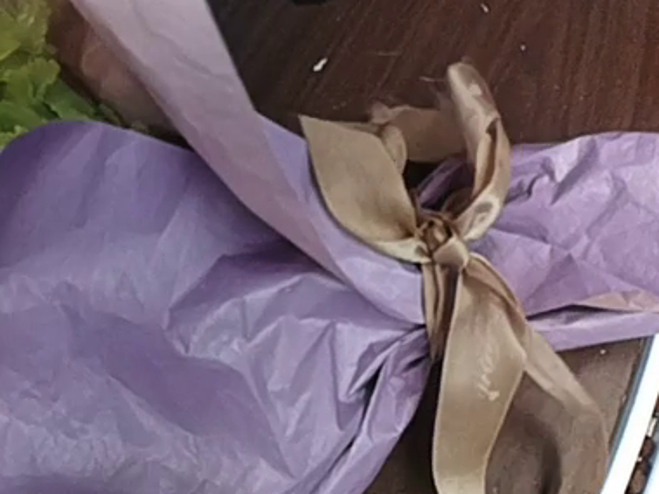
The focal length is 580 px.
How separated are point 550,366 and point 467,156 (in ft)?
0.243

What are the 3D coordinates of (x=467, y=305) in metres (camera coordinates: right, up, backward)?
(0.042, -0.018, -0.172)

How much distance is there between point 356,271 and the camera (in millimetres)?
181

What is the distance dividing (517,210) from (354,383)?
0.252 ft

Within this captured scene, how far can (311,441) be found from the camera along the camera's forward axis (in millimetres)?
169

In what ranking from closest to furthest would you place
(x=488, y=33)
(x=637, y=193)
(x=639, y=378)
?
1. (x=637, y=193)
2. (x=639, y=378)
3. (x=488, y=33)

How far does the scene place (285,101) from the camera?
0.888 feet

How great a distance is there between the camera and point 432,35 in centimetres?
27.9

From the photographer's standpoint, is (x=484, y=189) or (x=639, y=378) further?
(x=639, y=378)

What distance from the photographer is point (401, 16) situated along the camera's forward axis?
0.285m

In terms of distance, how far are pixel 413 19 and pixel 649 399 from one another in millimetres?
212

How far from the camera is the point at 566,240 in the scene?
0.178 metres

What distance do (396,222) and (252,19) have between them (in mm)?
170

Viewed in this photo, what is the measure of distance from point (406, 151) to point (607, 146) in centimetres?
6.9

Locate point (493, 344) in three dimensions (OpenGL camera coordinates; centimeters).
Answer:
(5.0, -3.0, -17.2)

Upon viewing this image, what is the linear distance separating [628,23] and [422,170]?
17.3 cm

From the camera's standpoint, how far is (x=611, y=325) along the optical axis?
0.176 metres

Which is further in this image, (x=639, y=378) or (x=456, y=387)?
(x=639, y=378)

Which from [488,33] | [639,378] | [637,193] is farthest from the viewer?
[488,33]

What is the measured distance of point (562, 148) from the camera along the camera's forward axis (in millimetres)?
180

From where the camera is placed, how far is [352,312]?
185 millimetres

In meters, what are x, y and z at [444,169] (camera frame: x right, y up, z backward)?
(0.040, 0.027, -0.199)
